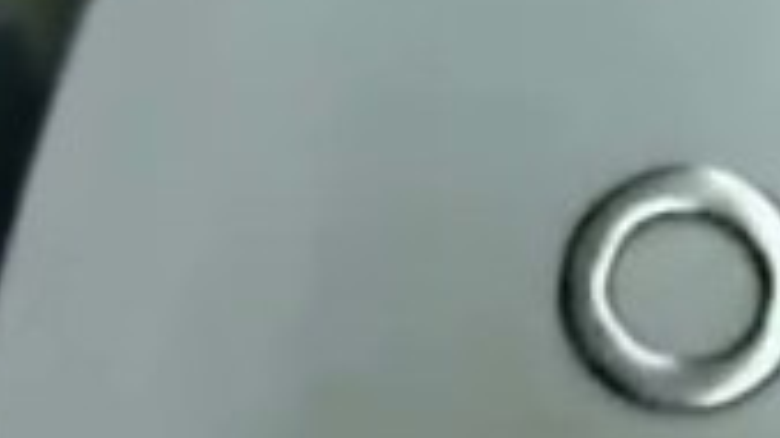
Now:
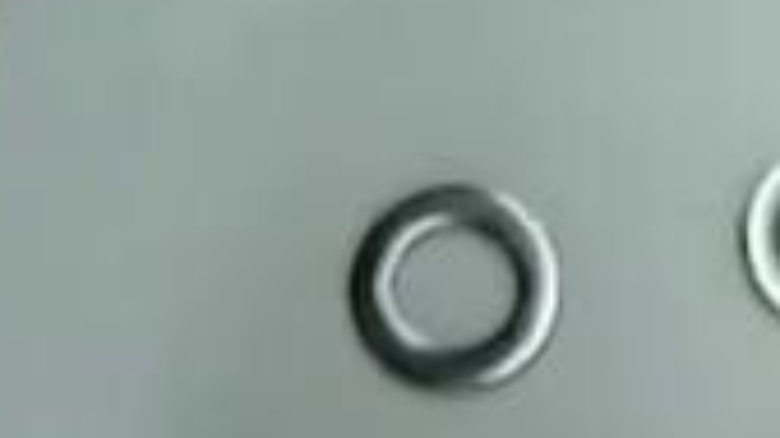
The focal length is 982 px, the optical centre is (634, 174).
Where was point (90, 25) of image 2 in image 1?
[221, 2]
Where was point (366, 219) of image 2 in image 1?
[571, 213]
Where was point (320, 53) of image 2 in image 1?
[502, 21]
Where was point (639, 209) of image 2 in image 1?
out of view
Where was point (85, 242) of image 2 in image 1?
[229, 251]
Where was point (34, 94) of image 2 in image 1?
[158, 83]
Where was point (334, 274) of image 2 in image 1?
[539, 277]
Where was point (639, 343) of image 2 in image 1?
out of view
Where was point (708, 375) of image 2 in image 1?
out of view
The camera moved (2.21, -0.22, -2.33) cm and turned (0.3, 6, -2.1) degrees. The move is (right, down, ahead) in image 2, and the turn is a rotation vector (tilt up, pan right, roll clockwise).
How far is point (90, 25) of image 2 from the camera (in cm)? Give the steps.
In image 1: (221, 2)
Lens distortion: too large to triangulate
Estimated depth: about 17.4 cm
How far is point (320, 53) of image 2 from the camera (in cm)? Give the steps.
In image 1: (502, 21)
Lens distortion: too large to triangulate
Estimated depth: about 17.6 cm
